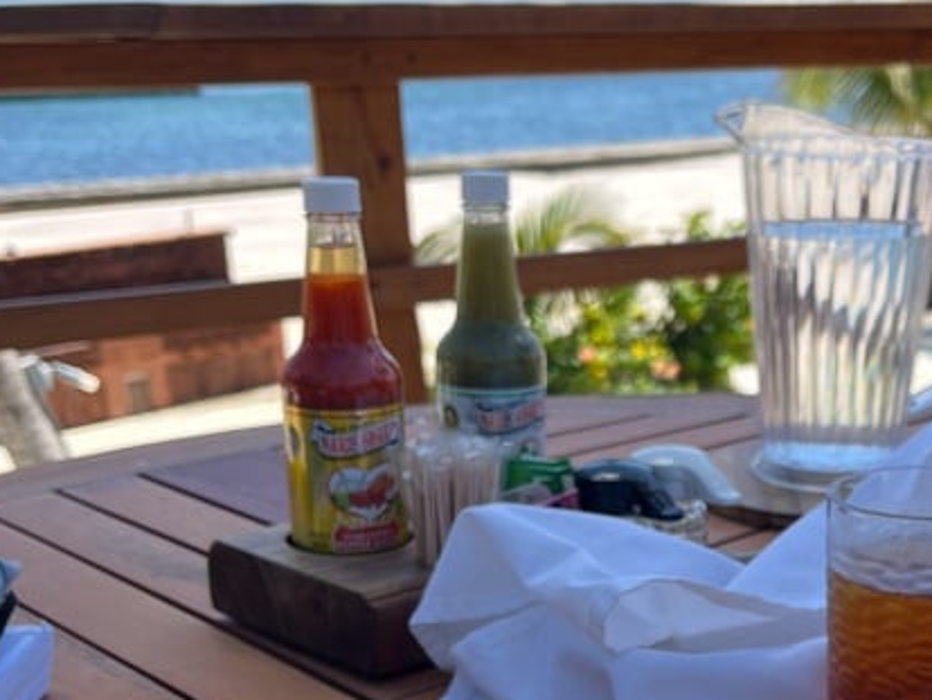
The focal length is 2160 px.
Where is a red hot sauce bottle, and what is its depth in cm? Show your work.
Position in the image: (341, 392)
Edges: (332, 176), (350, 554)
Apparent size = √((350 - 332)² + (554 - 176)²) = 378 px
Actual size ≈ 16.6 cm
Depth = focal length · actual size / apparent size = 2160 · 16.6 / 378 = 94.9 cm
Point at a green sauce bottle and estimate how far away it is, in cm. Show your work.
Position in the image: (489, 331)
Edges: (480, 169), (505, 455)
Apparent size = √((505 - 480)² + (455 - 169)²) = 287 px
Actual size ≈ 13.4 cm
Depth = focal length · actual size / apparent size = 2160 · 13.4 / 287 = 100.9 cm
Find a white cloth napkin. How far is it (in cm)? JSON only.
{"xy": [744, 626], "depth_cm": 85.7}
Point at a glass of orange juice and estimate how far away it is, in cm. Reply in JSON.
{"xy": [926, 662], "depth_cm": 76.9}
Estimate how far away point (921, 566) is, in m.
0.77
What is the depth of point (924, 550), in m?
0.77
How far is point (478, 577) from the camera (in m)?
0.91
